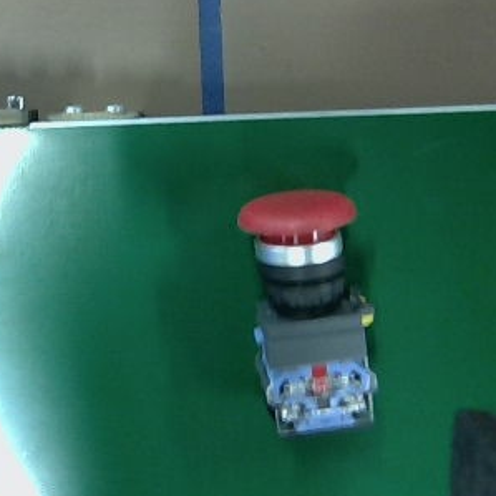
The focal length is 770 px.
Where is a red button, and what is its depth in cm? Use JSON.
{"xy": [291, 216], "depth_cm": 26.3}
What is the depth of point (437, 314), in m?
0.28
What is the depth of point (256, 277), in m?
0.28
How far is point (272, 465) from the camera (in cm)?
28.7
